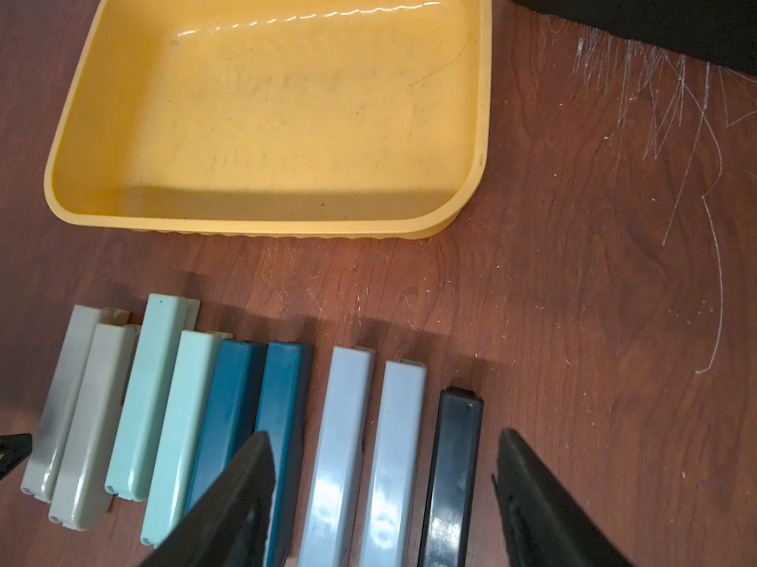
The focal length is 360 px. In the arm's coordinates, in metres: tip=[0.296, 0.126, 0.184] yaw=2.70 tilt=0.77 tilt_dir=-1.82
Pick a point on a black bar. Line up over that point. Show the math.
Black bar: at (459, 419)
Spot straight below the gripper: (436, 398)
Error right in the picture ≈ 0.016 m
Error up in the picture ≈ -0.008 m
Picture right, in the arm's axes = (cos(yaw), sin(yaw)) = (cos(2.70), sin(2.70)) = (-0.904, 0.427)
Picture up, in the arm's axes = (-sin(yaw), cos(yaw)) = (-0.427, -0.904)
Move = error right × picture right + error up × picture up = 0.016 × (-0.904, 0.427) + (-0.008) × (-0.427, -0.904) = (-0.011, 0.014) m
Goal = tip + move = (0.296, 0.126) + (-0.011, 0.014) = (0.285, 0.140) m
Length of the move = √((-0.011)² + 0.014²) = 0.018 m
Lined up to begin with (within 0.02 m)? 0.018 < 0.02, so yes
